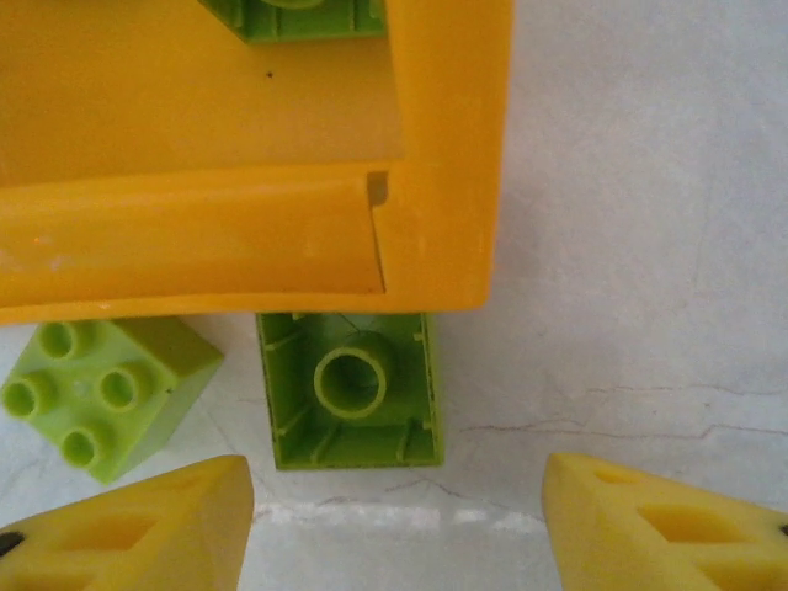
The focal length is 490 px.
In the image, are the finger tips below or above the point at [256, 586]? The finger tips appear above the point at [256, 586] in the image.
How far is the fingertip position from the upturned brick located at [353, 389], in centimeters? The Euclidean distance from the gripper fingertips to the upturned brick located at [353, 389] is 1.9 centimeters.
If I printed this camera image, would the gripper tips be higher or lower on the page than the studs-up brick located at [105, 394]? In the camera image, the gripper tips appear lower than the studs-up brick located at [105, 394].
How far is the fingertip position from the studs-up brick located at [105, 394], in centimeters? The Euclidean distance from the gripper fingertips to the studs-up brick located at [105, 394] is 6.0 centimeters.
